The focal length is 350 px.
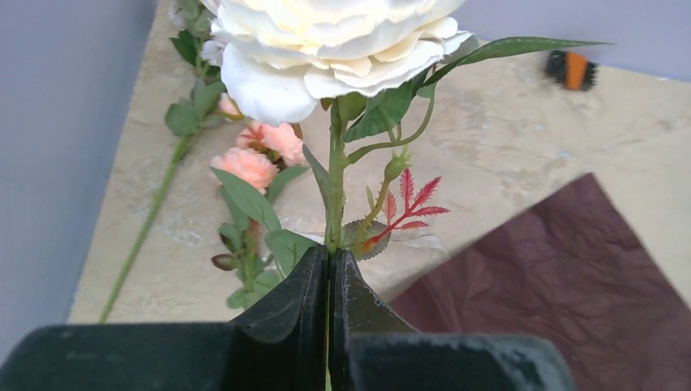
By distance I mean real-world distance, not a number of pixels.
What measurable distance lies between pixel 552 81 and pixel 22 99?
0.60 metres

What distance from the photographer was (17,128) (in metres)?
0.32

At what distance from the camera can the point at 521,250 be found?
438 millimetres

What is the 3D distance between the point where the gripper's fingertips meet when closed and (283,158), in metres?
0.27

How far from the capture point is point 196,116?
40.4 cm

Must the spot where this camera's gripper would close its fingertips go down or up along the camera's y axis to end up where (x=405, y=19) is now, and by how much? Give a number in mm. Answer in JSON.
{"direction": "up", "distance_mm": 71}

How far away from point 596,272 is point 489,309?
15.3 centimetres

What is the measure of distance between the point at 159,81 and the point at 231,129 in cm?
11.0

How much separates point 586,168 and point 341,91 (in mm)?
483

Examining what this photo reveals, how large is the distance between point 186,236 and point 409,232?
0.27 m

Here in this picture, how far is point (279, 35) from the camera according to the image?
0.09 m

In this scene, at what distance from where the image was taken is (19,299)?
13.75 inches

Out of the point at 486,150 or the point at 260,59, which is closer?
the point at 260,59

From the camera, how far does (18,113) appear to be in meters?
0.31

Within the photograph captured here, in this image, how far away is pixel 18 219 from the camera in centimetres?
33.2

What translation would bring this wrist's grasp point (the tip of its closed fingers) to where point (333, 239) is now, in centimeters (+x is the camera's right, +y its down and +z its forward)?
(0.1, -0.7, -0.7)

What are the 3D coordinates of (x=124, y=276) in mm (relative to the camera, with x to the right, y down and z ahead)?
(-260, 92, 400)

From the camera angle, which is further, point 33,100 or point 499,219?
point 499,219

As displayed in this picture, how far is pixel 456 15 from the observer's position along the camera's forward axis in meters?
0.45

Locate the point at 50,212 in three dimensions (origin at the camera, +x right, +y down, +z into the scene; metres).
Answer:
(-0.317, 0.016, 0.368)

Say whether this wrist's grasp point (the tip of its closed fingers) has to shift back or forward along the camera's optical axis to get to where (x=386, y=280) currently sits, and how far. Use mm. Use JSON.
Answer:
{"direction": "forward", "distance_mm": 274}

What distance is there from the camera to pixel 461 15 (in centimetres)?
44.7

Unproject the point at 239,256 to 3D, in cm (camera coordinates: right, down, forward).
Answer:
(-12.4, 6.7, 39.4)

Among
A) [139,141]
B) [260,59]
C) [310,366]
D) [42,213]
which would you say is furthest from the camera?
[139,141]

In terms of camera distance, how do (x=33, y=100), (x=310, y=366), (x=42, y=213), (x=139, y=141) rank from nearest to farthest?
1. (x=310, y=366)
2. (x=33, y=100)
3. (x=42, y=213)
4. (x=139, y=141)

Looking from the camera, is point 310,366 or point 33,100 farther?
point 33,100

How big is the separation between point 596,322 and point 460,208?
8.62 inches
